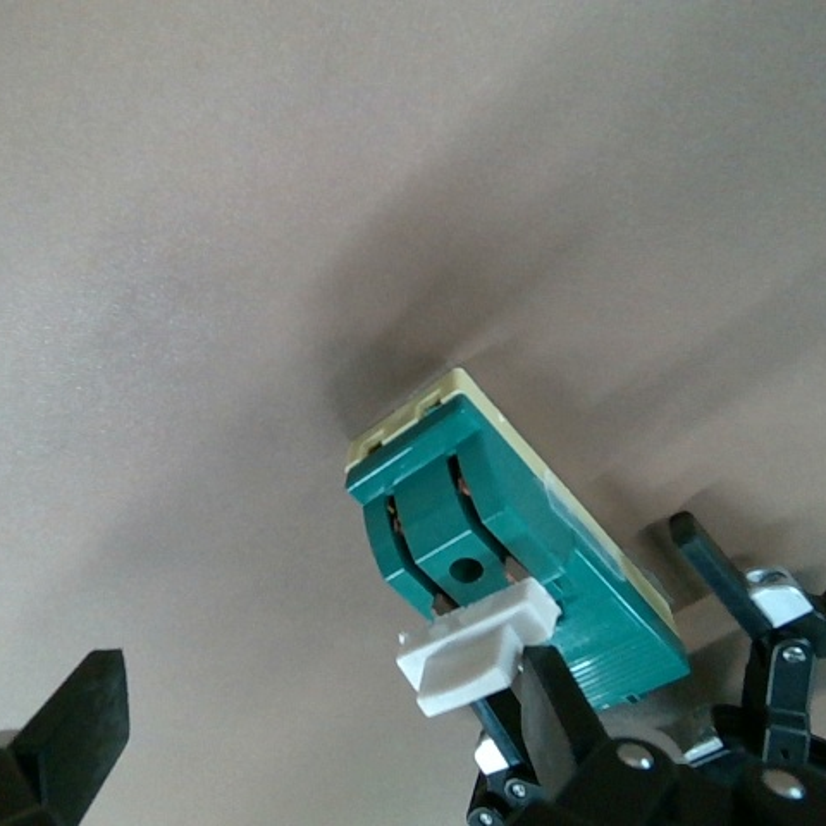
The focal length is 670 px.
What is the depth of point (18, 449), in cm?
22.0
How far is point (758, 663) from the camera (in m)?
0.197
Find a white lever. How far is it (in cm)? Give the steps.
Location: (475, 646)
Endpoints: (464, 608), (505, 689)
Apparent size = sqrt((505 - 464)^2 + (689 - 608)^2) = 91 px
Real size ≈ 2.2 cm
Distance from the camera = focal length * real size / apparent size = 670 * 2.2 / 91 = 16.2 cm
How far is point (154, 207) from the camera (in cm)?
17.9
